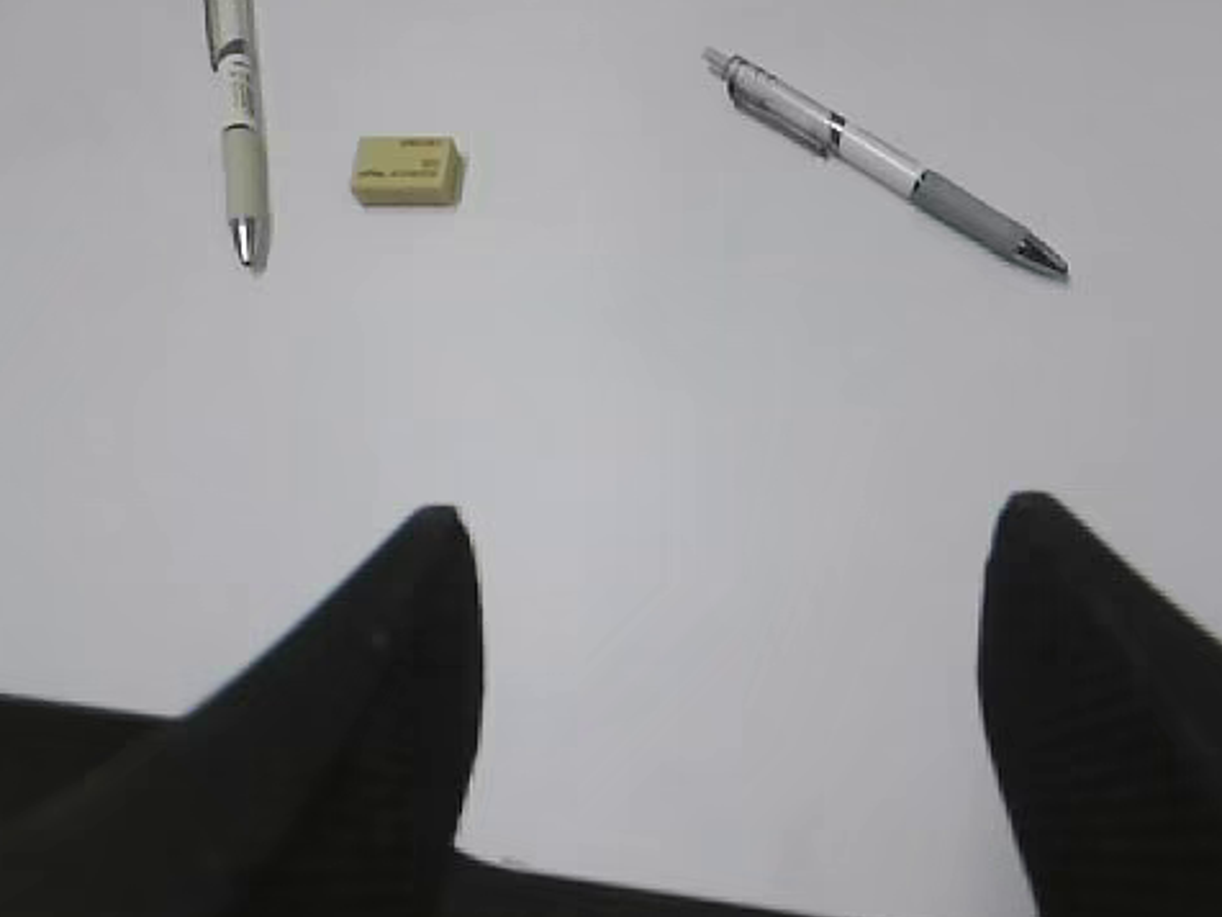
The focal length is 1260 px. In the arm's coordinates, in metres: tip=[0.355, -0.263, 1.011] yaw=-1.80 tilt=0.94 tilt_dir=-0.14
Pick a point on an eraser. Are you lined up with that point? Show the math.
Eraser: at (396, 170)
Going straight down, the gripper lands at: (827, 865)
Offset right in the picture ≈ -0.131 m
Offset up in the picture ≈ 0.215 m
Picture right, in the arm's axes = (cos(yaw), sin(yaw)) = (cos(-1.80), sin(-1.80)) = (-0.227, -0.974)
Picture up, in the arm's axes = (-sin(yaw), cos(yaw)) = (0.974, -0.227)
Move = offset right × picture right + offset up × picture up = -0.131 × (-0.227, -0.974) + 0.215 × (0.974, -0.227) = (0.239, 0.079) m
New position = tip + move = (0.355, -0.263) + (0.239, 0.079) = (0.594, -0.184) m
Length of the move = √(0.239² + 0.079²) = 0.252 m
Lined up (within 0.02 m)? 0.252 ≥ 0.02, so no
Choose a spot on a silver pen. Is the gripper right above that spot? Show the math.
Silver pen: at (761, 93)
Going straight down, the gripper lands at: (827, 865)
Offset right in the picture ≈ -0.010 m
Offset up in the picture ≈ 0.240 m
Picture right, in the arm's axes = (cos(yaw), sin(yaw)) = (cos(-1.80), sin(-1.80)) = (-0.227, -0.974)
Picture up, in the arm's axes = (-sin(yaw), cos(yaw)) = (0.974, -0.227)
Move = offset right × picture right + offset up × picture up = -0.010 × (-0.227, -0.974) + 0.240 × (0.974, -0.227) = (0.236, -0.045) m
New position = tip + move = (0.355, -0.263) + (0.236, -0.045) = (0.591, -0.308) m
Length of the move = √(0.236² + (-0.045)²) = 0.240 m
Lined up (within 0.02 m)? 0.240 ≥ 0.02, so no
